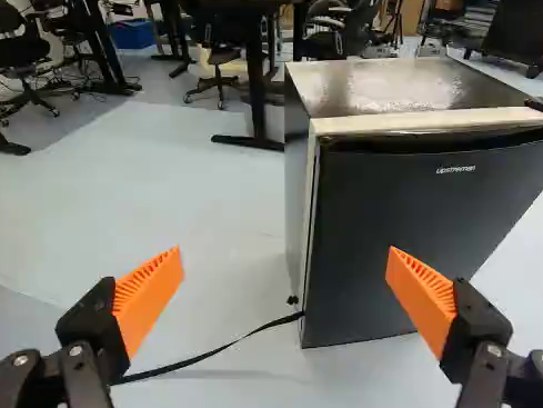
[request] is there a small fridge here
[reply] Yes.
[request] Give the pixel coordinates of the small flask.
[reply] No small flask visible.
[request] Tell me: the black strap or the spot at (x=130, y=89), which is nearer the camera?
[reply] The black strap.
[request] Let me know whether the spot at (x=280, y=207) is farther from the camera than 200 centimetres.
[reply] No.
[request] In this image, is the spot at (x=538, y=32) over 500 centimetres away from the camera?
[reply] No.
